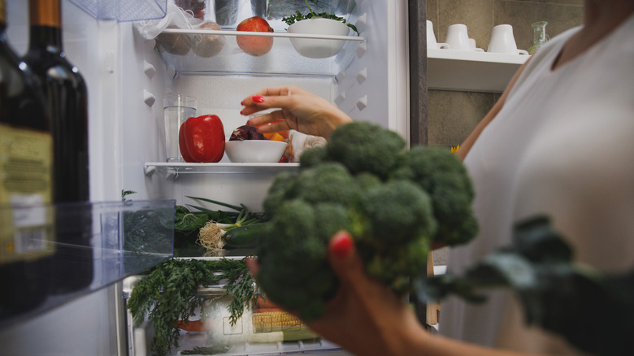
object width the broccoli floret at 359,209 = 0.177 meters
the red bell pepper physical width = 0.095 meters
the white cup at 504,41_width = 0.097 meters
the white ceramic bowl at 318,44–the red bell pepper at 201,139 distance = 0.306 meters
